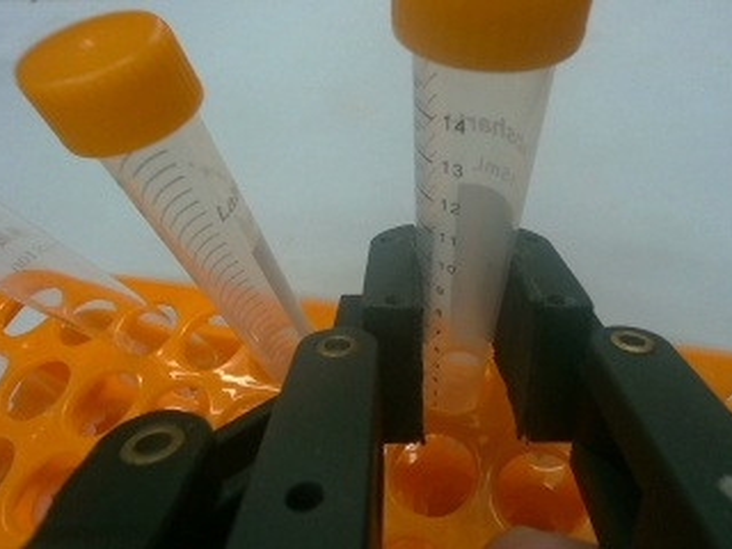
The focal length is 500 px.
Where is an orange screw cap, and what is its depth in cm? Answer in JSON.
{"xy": [106, 74], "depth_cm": 6.4}
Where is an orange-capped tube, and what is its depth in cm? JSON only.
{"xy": [490, 44], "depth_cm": 5.1}
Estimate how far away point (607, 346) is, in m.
0.073
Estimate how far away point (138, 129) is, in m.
0.069
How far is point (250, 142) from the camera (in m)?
0.267
